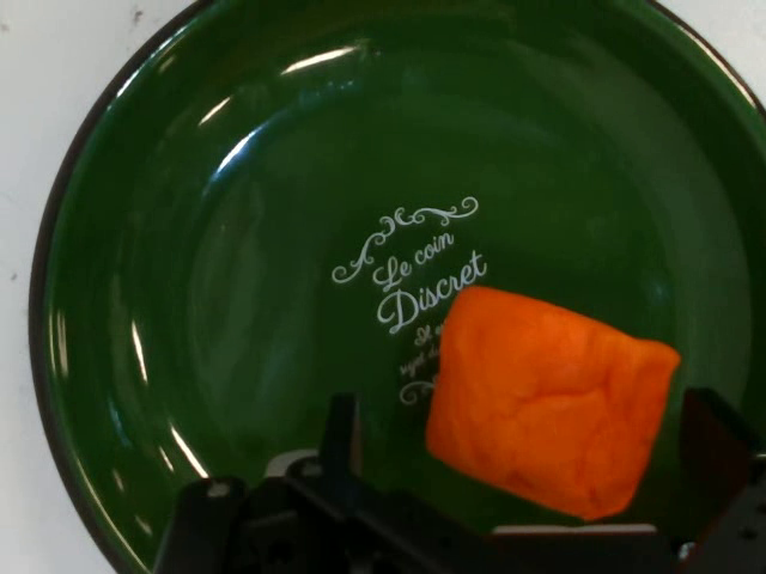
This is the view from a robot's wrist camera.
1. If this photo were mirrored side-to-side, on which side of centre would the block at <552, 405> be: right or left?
Left
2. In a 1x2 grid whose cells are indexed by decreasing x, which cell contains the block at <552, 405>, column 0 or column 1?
Column 0
